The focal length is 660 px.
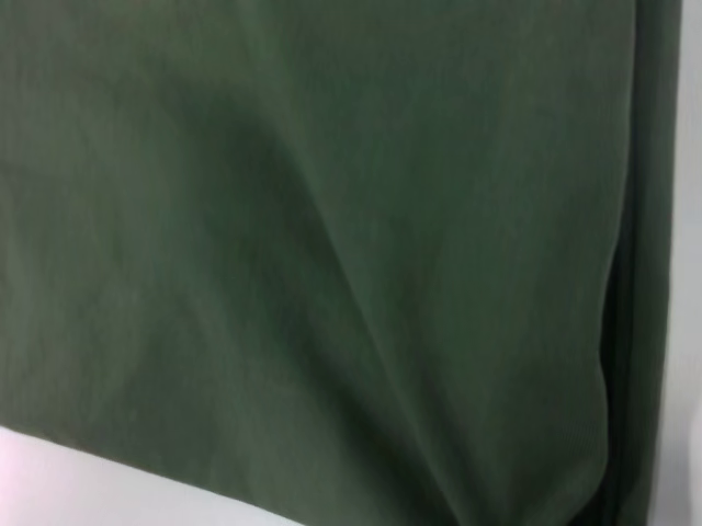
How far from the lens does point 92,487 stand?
0.27m

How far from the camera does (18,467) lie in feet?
0.97

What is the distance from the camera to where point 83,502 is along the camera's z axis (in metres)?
0.28

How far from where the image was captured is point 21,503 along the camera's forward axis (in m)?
0.30
